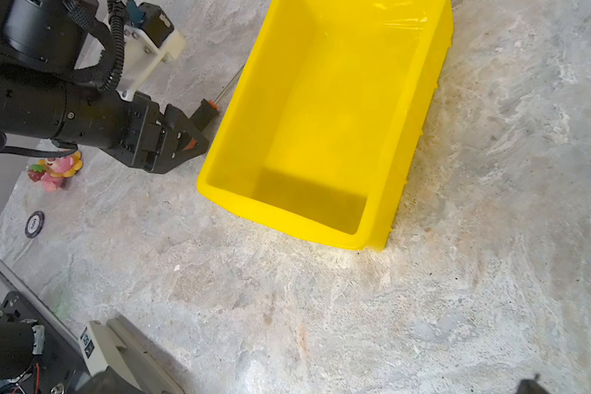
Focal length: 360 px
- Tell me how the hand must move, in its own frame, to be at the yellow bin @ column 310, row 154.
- The gripper should go 1.8 cm left, 6.2 cm down and 30.0 cm forward.
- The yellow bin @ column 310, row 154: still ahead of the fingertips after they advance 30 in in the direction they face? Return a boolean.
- False
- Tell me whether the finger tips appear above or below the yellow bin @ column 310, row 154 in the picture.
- The finger tips appear below the yellow bin @ column 310, row 154 in the picture.
